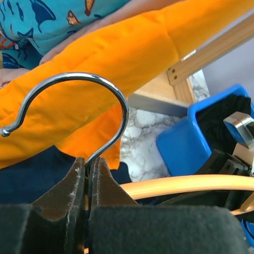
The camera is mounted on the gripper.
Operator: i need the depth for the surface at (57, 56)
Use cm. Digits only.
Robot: 20.7
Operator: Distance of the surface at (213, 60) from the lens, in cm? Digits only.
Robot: 64.8
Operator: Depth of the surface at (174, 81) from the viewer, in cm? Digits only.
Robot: 72.3
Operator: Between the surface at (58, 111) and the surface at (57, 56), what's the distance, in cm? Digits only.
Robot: 5.1
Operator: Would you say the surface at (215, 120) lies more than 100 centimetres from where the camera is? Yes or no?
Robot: no
